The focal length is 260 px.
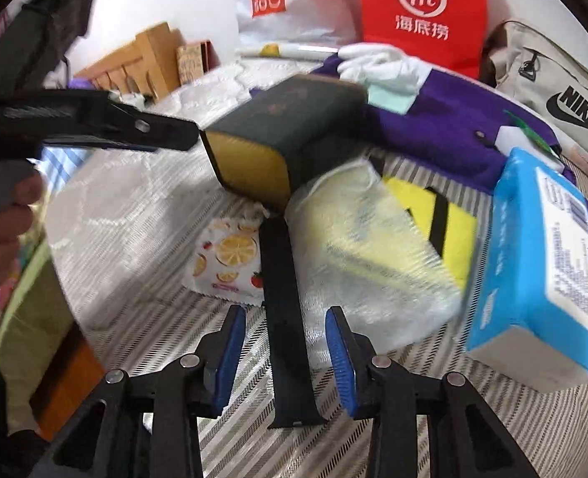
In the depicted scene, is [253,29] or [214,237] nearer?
[214,237]

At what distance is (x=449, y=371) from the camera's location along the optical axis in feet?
0.38

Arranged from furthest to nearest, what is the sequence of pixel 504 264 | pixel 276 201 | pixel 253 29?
pixel 253 29, pixel 276 201, pixel 504 264

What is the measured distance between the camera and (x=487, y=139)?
218 millimetres

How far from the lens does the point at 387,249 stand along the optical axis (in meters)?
0.14

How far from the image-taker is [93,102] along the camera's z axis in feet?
0.22

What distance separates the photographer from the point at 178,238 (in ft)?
0.62

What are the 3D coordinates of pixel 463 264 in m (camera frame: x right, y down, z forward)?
(0.100, 0.014, 0.126)

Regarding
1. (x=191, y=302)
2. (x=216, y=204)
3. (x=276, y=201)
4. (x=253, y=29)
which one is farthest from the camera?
(x=253, y=29)

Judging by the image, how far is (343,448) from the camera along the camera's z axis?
0.329ft

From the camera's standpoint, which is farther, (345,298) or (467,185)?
(467,185)

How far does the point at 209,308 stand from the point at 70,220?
249 millimetres

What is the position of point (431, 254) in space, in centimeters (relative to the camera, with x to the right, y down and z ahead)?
(7.8, 0.8, 13.0)

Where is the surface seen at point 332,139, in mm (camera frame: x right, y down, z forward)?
(27, -69, 169)

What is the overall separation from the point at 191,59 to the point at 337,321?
3.160 feet

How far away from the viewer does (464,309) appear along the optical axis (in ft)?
0.44

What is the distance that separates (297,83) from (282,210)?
113 mm

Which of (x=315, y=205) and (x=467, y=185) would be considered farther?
(x=467, y=185)

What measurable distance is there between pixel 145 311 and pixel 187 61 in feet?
3.01

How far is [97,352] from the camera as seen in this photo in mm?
139

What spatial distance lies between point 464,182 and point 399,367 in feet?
0.64

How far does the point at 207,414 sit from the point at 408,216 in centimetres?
13.9

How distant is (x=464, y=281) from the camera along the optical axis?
123mm
